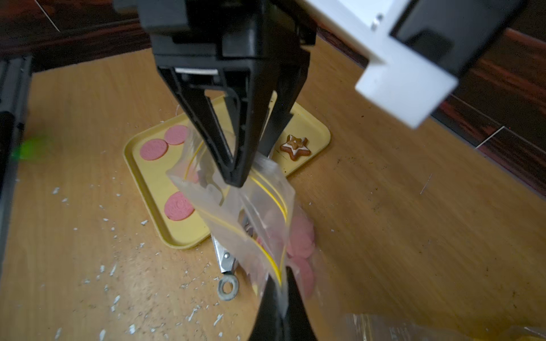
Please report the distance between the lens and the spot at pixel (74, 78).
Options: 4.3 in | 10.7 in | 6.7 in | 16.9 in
16.9 in
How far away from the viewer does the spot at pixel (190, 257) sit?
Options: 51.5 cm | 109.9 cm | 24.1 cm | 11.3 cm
24.1 cm
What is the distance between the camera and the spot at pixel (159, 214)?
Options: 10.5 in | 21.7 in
10.5 in
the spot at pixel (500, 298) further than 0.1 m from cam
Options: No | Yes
Yes
